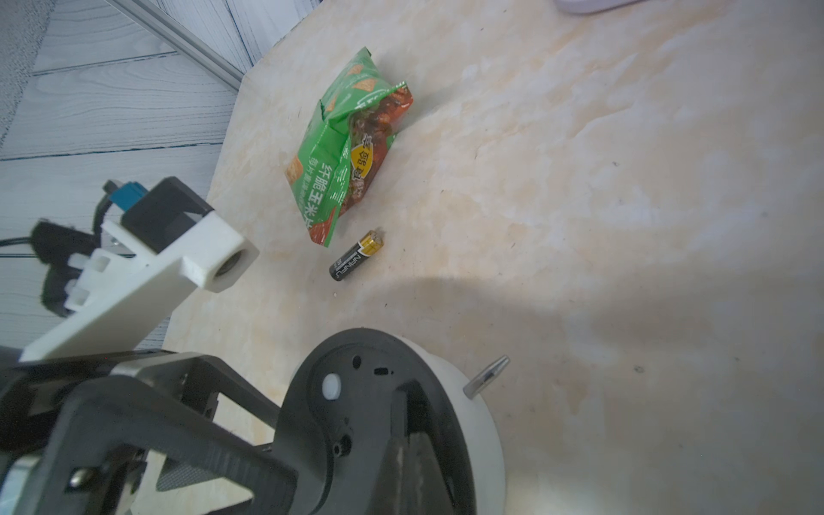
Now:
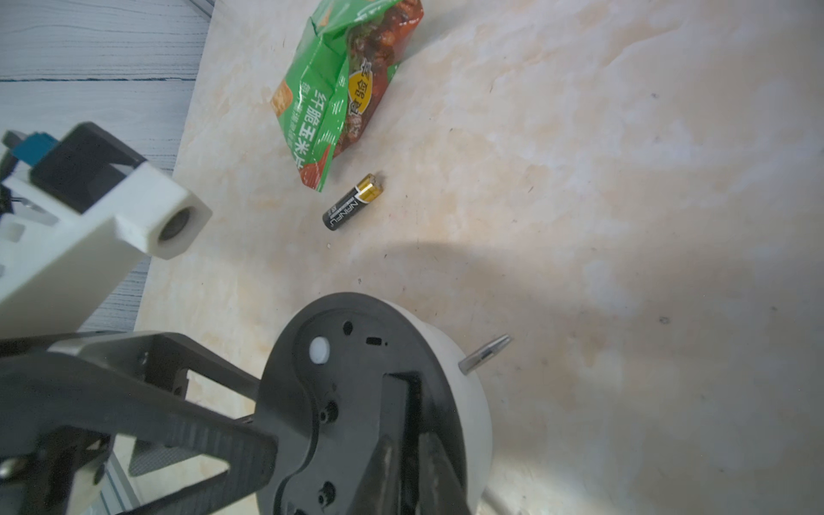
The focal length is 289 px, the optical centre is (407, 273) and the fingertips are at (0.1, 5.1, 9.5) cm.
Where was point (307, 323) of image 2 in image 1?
[320, 361]
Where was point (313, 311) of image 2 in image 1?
[325, 349]
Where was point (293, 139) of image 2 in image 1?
[303, 204]
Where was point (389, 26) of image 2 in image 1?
[384, 110]
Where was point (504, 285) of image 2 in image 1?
[493, 334]
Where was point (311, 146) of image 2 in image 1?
[319, 208]
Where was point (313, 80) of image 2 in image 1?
[321, 155]
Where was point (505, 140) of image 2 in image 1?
[489, 201]
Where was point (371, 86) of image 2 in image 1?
[372, 154]
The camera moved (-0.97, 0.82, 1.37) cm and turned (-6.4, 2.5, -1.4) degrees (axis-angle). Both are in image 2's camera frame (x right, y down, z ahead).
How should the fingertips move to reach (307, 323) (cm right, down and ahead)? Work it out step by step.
Same point in image 1: (320, 361)
Lens distortion: small, but non-square pixels can throw off triangulation
Estimated depth ≈ 13.7 cm
Right of the camera ≈ -4.8 cm
Down from the camera ≈ 2.2 cm
Offset = (right, down, depth) - fingertips = (-4.8, 2.2, 13.7) - (0.1, 5.1, 9.5) = (-4.9, -2.9, 4.2) cm
Would closing now pinch that exact spot? no
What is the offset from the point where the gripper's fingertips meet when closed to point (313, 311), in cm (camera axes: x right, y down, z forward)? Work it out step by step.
Same point in image 1: (325, 349)
Lens distortion: small, but non-square pixels can throw off triangulation
Estimated depth ≈ 13.4 cm
Right of the camera ≈ -4.4 cm
Down from the camera ≈ 1.6 cm
Offset = (right, down, depth) - fingertips = (-4.4, 1.6, 13.4) - (0.1, 5.1, 9.5) = (-4.5, -3.5, 3.9) cm
Would closing now pinch that exact spot? no
